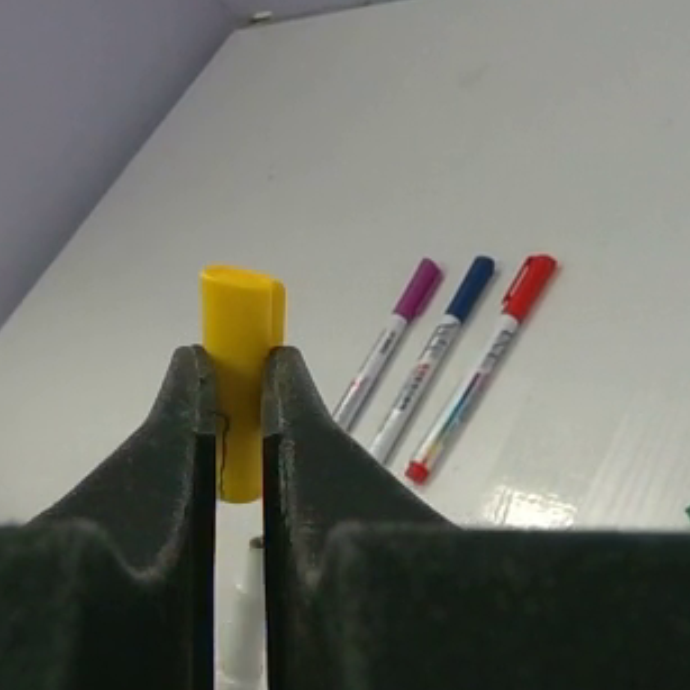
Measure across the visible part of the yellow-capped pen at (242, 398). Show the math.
True span ≈ 3.5 cm
Edge pixels: (242, 270), (242, 502)
Span in pixels = 502 - 270 = 232 px
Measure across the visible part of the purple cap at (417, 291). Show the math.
True span ≈ 3.8 cm
Edge pixels: (403, 318), (434, 263)
Span in pixels = √((434 - 403)² + (318 - 263)²) = 63 px
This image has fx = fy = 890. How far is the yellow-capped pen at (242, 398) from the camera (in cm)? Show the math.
Distance from the camera = focal length × true span / span in pixels = 890 × 3.5 / 232 = 13.4 cm
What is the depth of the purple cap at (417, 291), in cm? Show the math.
Distance from the camera = focal length × true span / span in pixels = 890 × 3.8 / 63 = 53.7 cm
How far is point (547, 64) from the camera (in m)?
0.591
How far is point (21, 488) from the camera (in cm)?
63.1
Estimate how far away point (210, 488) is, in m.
0.087
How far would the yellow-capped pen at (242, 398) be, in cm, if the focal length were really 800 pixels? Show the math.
Distance from the camera = focal length × true span / span in pixels = 800 × 3.5 / 232 = 12.1 cm
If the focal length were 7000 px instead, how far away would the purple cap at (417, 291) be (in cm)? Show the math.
Distance from the camera = focal length × true span / span in pixels = 7000 × 3.8 / 63 = 422.2 cm
